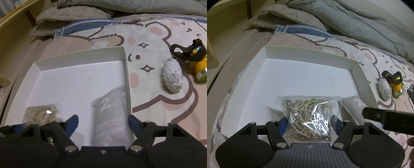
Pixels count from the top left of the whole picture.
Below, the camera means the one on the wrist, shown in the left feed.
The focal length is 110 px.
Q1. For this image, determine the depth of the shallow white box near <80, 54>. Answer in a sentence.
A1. From the viewpoint of this photo, the shallow white box near <80, 54> is 31.9 cm away.

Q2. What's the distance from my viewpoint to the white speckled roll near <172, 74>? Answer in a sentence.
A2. The z-distance from the camera to the white speckled roll near <172, 74> is 19.5 cm.

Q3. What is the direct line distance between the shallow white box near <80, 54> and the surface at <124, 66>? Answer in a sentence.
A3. The distance of the shallow white box near <80, 54> from the surface at <124, 66> is about 13.3 cm.

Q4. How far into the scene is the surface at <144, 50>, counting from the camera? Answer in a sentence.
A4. From the lens, the surface at <144, 50> is about 31.8 cm away.

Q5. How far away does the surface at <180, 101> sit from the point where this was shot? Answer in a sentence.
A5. From where the picture was taken, the surface at <180, 101> is about 19.4 cm away.

